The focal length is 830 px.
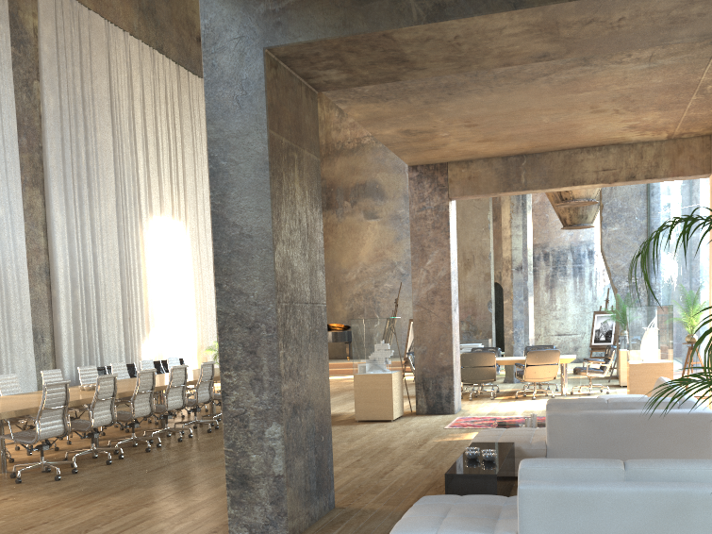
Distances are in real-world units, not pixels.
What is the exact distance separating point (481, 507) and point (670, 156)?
8.89m

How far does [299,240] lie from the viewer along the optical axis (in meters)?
6.06

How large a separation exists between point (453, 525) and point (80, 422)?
6.38 m

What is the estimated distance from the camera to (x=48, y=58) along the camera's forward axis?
17.7 metres

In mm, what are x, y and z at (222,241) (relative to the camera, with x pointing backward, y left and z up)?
(-5653, 903, 164)

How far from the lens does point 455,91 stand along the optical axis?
9.21m

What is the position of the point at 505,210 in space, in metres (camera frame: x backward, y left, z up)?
(-18.96, -3.28, 1.19)

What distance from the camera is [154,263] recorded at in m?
21.1

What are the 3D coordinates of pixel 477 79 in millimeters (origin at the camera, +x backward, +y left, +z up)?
(-8799, -1209, 1837)

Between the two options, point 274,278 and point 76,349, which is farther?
point 76,349

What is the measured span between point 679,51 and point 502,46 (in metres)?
3.17

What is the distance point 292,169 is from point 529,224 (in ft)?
59.7

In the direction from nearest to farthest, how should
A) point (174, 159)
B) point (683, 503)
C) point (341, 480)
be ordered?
point (683, 503) → point (341, 480) → point (174, 159)

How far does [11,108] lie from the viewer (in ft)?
53.5

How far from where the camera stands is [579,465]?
418 cm

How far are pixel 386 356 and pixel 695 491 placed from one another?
19.6 meters

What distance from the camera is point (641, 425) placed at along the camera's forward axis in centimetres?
707

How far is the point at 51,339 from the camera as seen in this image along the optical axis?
1693 centimetres

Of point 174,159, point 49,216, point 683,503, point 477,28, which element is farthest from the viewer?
point 174,159

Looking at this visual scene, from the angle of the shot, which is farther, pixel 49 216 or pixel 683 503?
pixel 49 216

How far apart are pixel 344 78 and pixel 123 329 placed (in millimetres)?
14425

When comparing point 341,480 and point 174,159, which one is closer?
point 341,480

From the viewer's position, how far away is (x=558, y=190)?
12.8 metres
